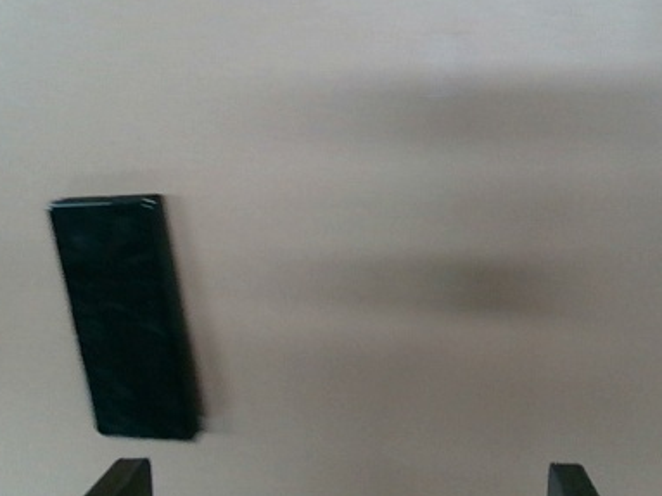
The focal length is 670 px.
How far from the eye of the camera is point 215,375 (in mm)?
425

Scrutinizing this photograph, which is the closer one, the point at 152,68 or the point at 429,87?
the point at 429,87

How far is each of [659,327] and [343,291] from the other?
0.17 meters

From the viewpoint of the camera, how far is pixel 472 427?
387mm

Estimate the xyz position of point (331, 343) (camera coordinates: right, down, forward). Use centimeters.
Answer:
(0.1, 5.5, 39.5)

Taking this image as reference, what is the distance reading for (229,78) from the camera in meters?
0.36

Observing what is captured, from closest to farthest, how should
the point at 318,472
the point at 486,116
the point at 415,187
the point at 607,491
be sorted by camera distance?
the point at 486,116
the point at 415,187
the point at 607,491
the point at 318,472

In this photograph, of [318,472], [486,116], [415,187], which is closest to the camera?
[486,116]

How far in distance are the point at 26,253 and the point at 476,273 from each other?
0.28 metres

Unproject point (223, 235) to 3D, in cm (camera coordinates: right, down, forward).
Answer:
(-6.1, -0.7, 39.2)

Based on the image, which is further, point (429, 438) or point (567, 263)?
point (429, 438)

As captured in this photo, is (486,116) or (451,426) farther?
(451,426)

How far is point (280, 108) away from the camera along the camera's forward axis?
0.36m

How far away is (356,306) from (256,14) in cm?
16.6

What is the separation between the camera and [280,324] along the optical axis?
1.312ft

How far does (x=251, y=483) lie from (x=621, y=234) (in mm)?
279

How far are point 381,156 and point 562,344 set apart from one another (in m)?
0.14

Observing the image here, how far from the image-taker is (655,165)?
31.4 centimetres

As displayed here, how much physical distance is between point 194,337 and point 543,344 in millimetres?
208

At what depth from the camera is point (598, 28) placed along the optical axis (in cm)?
30.1

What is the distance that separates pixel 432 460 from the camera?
0.40 meters

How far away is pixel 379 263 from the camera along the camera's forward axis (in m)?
0.37

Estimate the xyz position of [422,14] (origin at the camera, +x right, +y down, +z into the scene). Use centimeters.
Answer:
(4.5, -11.4, 32.1)
